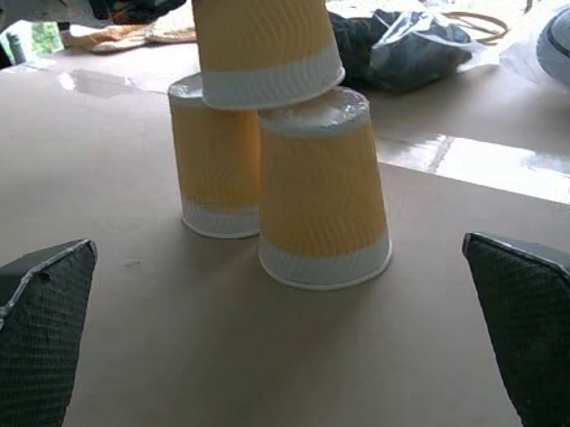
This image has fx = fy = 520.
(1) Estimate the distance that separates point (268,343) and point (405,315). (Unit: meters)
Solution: 0.063
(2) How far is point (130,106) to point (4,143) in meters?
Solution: 0.133
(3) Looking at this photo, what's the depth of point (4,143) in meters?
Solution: 0.491
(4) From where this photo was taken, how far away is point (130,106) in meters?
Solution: 0.536
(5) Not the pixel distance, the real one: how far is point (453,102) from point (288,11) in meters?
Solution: 0.251
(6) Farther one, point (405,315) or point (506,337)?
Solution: point (405,315)
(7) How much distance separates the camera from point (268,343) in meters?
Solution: 0.235
